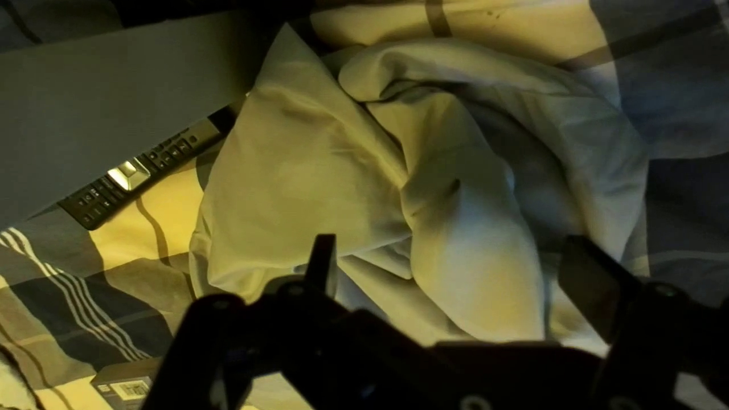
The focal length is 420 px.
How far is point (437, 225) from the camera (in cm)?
19.3
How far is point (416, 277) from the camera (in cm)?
20.8
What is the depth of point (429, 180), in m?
0.202
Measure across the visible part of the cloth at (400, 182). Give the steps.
Real size ≈ 24.5 cm
Edges: (223, 145), (631, 232)
Size in pixels = sqrt((631 - 223)^2 + (232 - 145)^2) = 417 px
